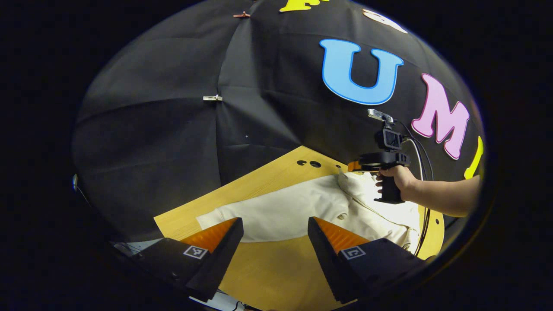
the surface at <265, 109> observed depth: 65.5 centimeters.
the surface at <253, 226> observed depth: 27.7 centimeters.
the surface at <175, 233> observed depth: 20.9 centimeters.
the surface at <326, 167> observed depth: 57.7 centimeters.
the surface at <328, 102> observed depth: 49.4 centimeters.
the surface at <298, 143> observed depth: 72.3 centimeters.
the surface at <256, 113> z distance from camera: 65.7 centimeters.
